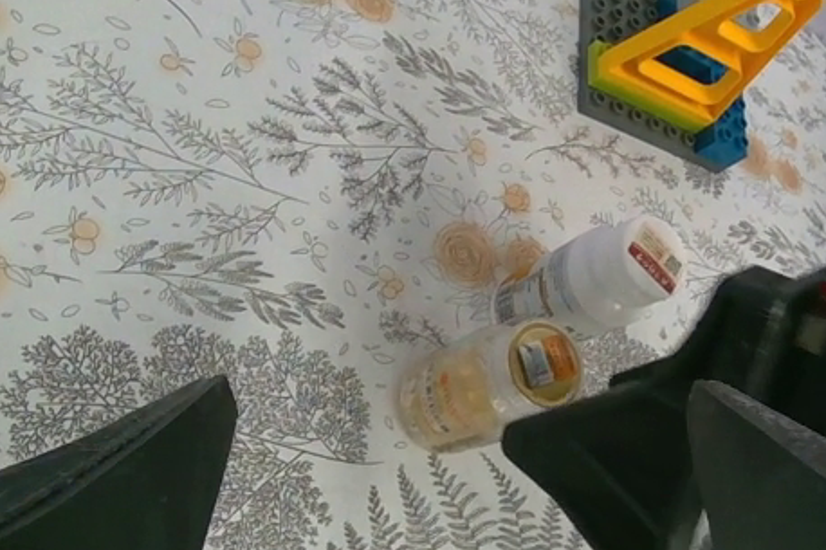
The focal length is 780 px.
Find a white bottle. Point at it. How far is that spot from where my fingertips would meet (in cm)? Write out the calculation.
Where the fingertips would meet: pixel (457, 398), depth: about 14.9 cm
White bottle: pixel (610, 273), depth: about 34.9 cm
Forward = object depth - fingertip depth = 34.9 - 14.9 = 20.0 cm
Right of the fingertips: about 6.6 cm
Down from the fingertips: about -3.1 cm
Total distance = sqrt(forward^2 + right^2 + down^2) = sqrt(20.0^2 + 6.6^2 + (-3.1)^2) = 21.3 cm
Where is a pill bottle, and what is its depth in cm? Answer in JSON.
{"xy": [505, 374], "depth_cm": 31.0}
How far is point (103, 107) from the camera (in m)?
0.355
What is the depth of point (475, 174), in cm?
45.4
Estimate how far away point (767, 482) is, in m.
0.111
